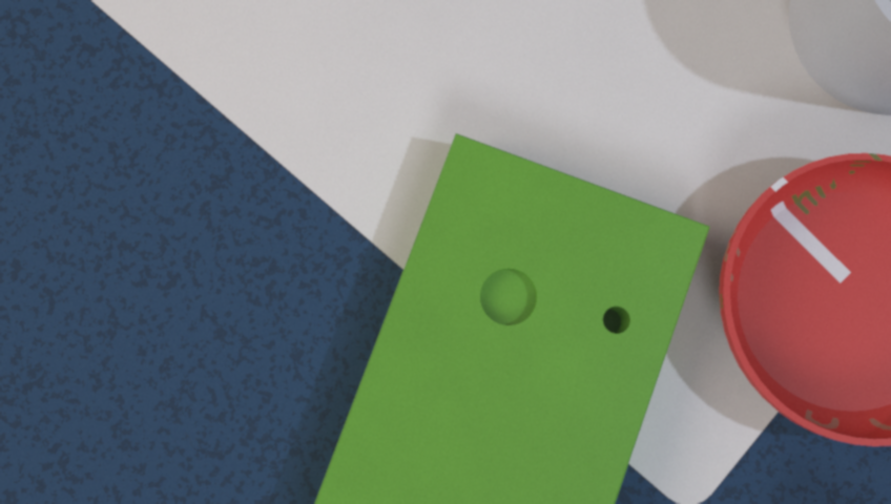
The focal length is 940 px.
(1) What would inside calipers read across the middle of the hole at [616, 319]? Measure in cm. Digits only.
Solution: 0.8
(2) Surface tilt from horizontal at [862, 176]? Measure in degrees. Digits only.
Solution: 56
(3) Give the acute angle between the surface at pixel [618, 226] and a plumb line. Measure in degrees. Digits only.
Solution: 90
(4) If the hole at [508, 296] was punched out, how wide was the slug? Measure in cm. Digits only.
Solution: 1.6
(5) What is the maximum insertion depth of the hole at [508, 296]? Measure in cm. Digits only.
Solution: 0.3
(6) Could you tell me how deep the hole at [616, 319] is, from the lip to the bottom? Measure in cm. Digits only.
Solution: 1.3
